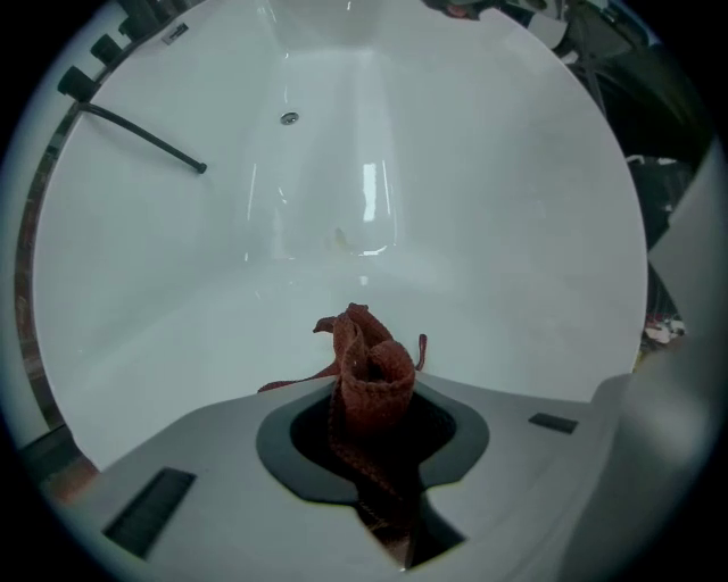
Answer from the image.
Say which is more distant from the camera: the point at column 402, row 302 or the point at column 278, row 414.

point at column 402, row 302

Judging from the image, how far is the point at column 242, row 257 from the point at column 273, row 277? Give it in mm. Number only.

122

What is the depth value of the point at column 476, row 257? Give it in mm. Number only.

333

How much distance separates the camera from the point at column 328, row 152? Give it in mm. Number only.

420

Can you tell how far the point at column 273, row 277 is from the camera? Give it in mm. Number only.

335

